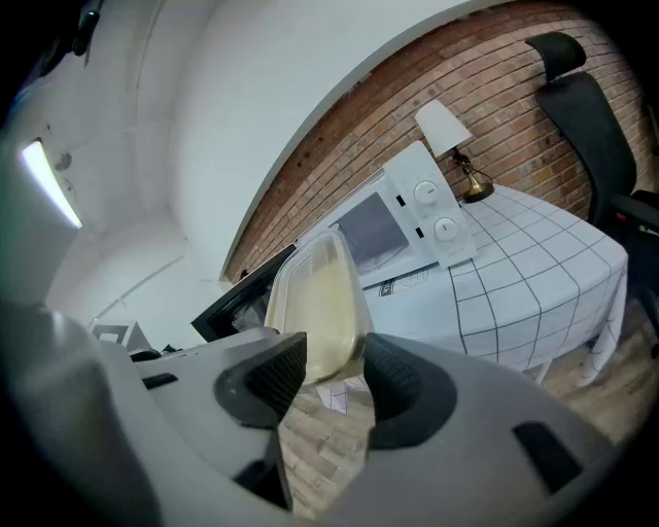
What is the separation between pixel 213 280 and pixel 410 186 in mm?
2950

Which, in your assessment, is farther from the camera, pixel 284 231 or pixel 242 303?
pixel 284 231

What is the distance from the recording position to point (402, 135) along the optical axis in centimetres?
52.9

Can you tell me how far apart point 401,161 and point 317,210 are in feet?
2.424

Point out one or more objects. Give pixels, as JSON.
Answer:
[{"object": "container", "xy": [314, 304]}]

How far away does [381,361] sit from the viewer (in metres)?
0.089

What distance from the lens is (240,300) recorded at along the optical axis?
34.9 centimetres

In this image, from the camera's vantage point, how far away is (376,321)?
1.101ft

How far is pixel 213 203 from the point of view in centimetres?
118.6

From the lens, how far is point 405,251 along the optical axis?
0.392 metres

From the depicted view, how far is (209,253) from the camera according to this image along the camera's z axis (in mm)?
1828

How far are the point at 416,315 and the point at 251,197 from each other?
1095mm

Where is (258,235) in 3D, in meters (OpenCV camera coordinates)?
(-0.658, -0.228, 1.314)

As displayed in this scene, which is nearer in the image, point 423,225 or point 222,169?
point 423,225

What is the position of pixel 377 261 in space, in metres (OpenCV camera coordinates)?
(0.137, 0.004, 0.461)

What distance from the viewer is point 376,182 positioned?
0.972ft

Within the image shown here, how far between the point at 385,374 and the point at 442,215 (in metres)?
0.277

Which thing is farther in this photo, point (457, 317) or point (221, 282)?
point (221, 282)
